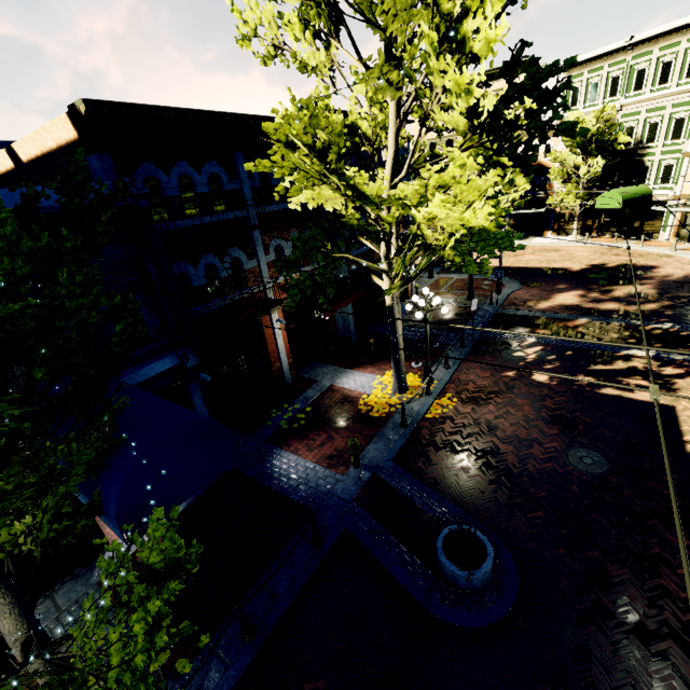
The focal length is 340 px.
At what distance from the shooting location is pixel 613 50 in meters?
26.7

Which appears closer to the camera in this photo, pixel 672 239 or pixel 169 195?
pixel 169 195

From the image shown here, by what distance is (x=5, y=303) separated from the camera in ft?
10.4

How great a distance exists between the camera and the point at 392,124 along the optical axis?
27.3 ft

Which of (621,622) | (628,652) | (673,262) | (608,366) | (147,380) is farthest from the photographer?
(673,262)

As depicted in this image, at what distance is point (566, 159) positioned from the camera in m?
29.2

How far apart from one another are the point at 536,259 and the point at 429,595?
91.5ft

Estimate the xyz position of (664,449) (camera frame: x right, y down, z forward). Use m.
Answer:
(2.50, 0.81, 2.70)

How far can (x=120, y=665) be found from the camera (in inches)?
128

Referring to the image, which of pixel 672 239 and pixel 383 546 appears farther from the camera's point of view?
pixel 672 239

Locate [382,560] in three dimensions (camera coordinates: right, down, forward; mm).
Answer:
(772, 4464, 7160)

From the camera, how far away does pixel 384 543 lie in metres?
7.48

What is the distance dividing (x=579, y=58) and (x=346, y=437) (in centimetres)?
3799

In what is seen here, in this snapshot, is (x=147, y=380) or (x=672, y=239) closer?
(x=147, y=380)

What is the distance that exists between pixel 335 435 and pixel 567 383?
8.38m

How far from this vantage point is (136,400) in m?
5.95

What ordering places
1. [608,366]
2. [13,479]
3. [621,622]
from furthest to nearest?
1. [608,366]
2. [621,622]
3. [13,479]

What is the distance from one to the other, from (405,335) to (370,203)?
984 centimetres

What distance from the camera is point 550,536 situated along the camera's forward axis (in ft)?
24.1

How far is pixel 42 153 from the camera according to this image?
9352mm

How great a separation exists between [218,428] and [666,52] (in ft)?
126

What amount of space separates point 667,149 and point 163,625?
129 ft

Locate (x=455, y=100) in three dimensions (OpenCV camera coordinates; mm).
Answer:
(2070, -4573, 6461)
